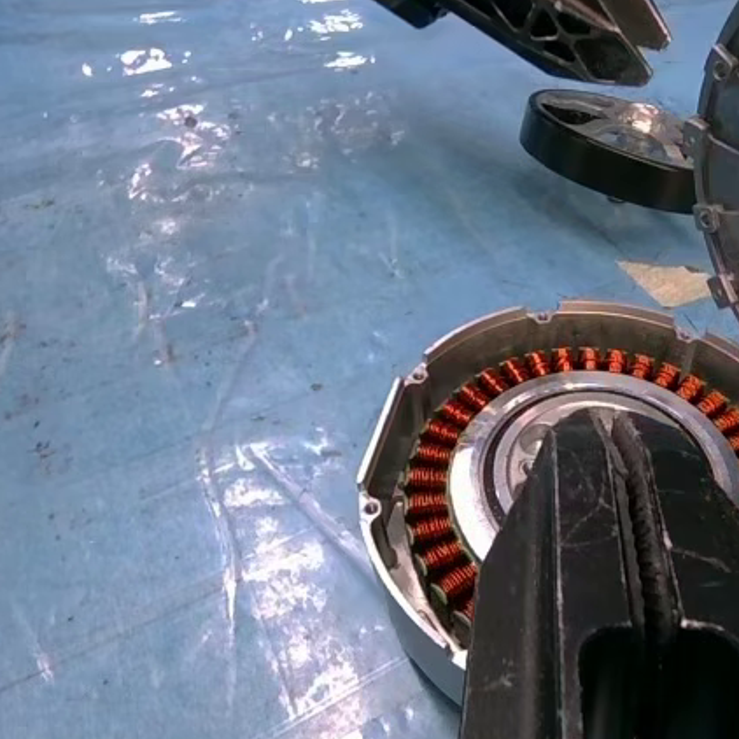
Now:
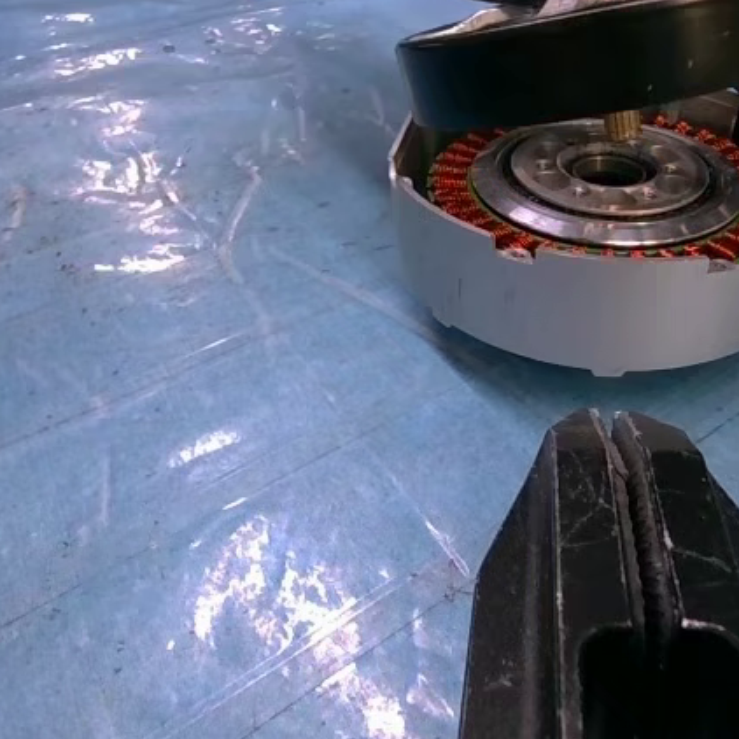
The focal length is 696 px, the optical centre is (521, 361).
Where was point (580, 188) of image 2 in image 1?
hidden
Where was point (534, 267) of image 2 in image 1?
hidden
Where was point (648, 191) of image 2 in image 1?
hidden
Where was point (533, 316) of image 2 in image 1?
hidden
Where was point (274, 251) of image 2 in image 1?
[256, 452]
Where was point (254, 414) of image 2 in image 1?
[204, 703]
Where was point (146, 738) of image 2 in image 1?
out of view
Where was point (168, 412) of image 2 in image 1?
[117, 687]
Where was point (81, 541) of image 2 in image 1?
out of view
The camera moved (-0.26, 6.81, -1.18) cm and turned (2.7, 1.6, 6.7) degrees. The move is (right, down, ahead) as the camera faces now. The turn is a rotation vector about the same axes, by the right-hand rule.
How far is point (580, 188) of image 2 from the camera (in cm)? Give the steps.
In image 1: hidden, so can't triangulate
Depth by eye ~ 13.5 cm
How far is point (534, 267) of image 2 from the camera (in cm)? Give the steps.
In image 1: hidden, so can't triangulate
Depth by eye ~ 11.6 cm
